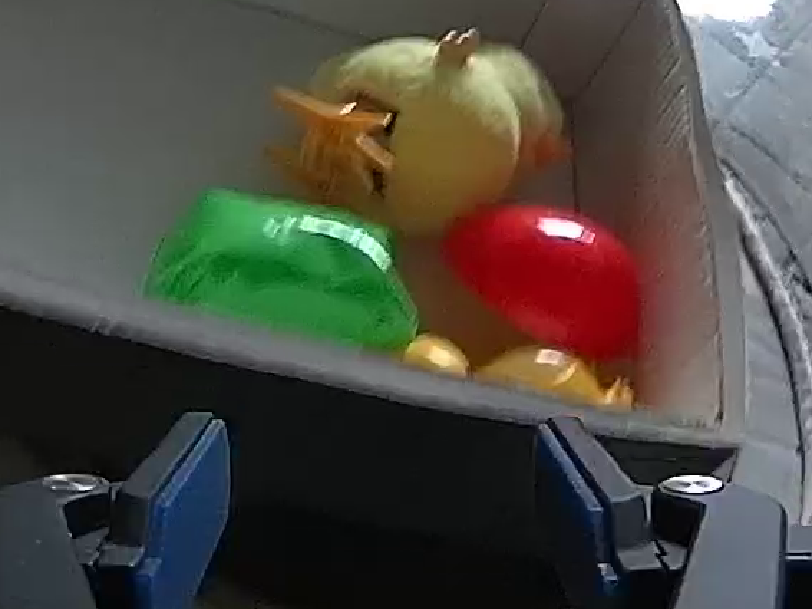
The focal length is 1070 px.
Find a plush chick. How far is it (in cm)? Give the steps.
Position in the image: (421, 134)
Opposite edges: (372, 45), (462, 213)
Span in pixels = sqrt((462 - 372)^2 + (213 - 45)^2) = 191 px
Actual span ≈ 5.4 cm
Depth = focal length * actual span / span in pixels = 1070 * 5.4 / 191 = 30.3 cm
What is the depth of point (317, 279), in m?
0.250
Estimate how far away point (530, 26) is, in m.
0.372
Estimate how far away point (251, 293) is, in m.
0.247
